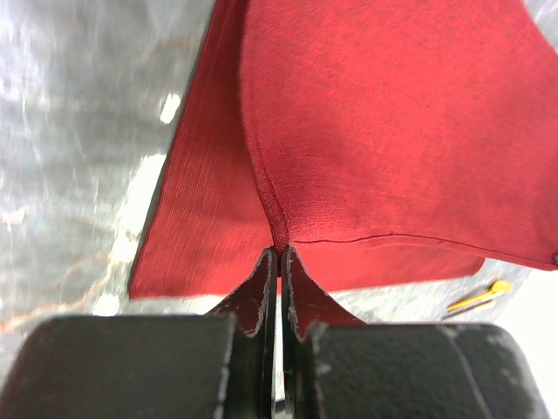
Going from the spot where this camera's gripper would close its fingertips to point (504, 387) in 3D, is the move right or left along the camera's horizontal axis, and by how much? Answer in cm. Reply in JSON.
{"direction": "right", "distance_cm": 2.2}

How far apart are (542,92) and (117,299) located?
421 millimetres

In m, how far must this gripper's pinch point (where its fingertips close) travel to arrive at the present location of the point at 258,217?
0.09

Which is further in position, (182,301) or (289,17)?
(182,301)

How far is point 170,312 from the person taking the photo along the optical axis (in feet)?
0.76

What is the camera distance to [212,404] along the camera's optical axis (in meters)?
0.03

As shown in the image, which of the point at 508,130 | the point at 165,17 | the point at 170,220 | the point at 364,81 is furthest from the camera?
the point at 508,130

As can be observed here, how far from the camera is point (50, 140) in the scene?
14.8 cm

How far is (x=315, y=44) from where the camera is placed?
0.619 ft

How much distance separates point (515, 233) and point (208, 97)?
0.40 metres

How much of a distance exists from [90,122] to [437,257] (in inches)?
15.31

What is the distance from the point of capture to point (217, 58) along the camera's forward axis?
0.551ft

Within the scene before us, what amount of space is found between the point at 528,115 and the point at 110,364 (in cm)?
42.3

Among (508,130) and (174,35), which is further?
(508,130)

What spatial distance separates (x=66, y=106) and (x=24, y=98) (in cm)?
1.4

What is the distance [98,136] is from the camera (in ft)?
0.52

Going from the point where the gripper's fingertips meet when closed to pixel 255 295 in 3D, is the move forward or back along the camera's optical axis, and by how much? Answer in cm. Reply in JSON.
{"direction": "back", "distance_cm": 5.7}

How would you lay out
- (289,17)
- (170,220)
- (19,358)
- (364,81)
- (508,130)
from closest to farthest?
(19,358) < (289,17) < (170,220) < (364,81) < (508,130)

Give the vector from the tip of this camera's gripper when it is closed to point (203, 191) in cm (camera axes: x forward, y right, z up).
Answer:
(5.1, -4.5, 3.0)

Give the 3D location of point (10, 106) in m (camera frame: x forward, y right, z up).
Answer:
(0.135, -0.110, 0.042)

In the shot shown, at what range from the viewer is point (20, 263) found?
0.17 meters

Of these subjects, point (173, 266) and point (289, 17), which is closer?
point (289, 17)

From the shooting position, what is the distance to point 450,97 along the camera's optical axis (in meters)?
0.27

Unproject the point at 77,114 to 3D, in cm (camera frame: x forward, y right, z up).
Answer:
(14.9, -9.1, 4.2)

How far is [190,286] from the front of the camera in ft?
0.76

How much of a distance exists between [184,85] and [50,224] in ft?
0.31

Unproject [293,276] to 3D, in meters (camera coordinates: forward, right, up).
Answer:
(0.109, 0.003, -0.021)
